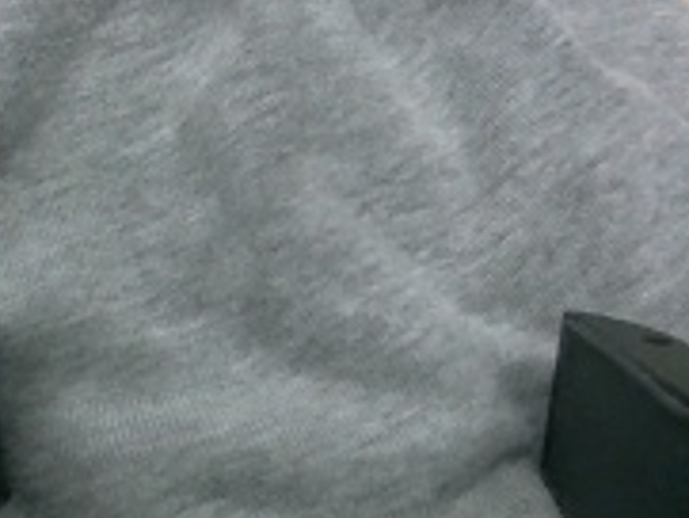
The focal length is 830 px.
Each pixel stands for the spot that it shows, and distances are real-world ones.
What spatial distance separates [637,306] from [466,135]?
38 mm

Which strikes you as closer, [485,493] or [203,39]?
[485,493]

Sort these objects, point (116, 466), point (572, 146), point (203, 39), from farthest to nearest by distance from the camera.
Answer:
point (203, 39), point (572, 146), point (116, 466)

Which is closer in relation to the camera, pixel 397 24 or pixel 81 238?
pixel 81 238

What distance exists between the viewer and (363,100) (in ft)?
0.419

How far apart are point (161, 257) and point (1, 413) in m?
0.029

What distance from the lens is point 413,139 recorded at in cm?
12.4

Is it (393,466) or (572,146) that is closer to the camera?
(393,466)

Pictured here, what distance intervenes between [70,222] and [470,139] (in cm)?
5.9

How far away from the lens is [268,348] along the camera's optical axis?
0.322 ft

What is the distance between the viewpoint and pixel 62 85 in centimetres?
12.7

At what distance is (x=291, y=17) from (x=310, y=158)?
3.0 cm

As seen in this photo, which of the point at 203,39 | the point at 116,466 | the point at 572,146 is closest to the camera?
the point at 116,466

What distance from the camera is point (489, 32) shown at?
0.136 m

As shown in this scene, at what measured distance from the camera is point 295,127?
12.1 cm

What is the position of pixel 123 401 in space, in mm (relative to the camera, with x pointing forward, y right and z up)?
(92, -25, -16)

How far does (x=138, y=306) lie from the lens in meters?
0.099

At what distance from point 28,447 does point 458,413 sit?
1.93 inches

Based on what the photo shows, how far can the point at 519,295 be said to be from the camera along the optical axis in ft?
0.350

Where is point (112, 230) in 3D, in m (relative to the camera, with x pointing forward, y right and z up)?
(0.109, -0.031, 0.004)

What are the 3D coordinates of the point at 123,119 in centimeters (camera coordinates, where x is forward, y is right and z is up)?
(12.5, -3.4, 2.1)

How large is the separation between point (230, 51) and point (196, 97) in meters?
0.011

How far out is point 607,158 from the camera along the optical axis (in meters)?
0.114
